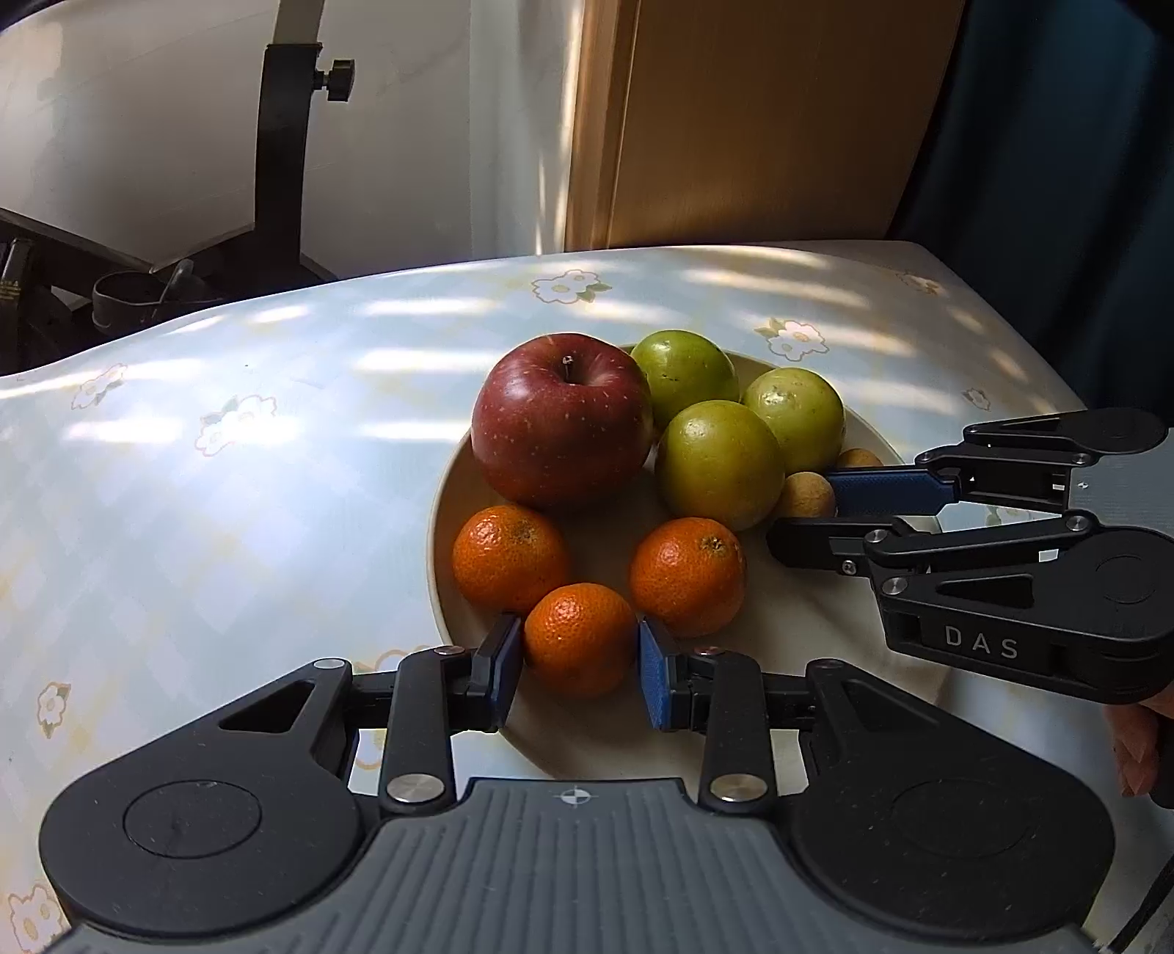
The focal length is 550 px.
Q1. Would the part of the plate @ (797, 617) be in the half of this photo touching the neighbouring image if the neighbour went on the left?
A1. no

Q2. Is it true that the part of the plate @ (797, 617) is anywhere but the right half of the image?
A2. no

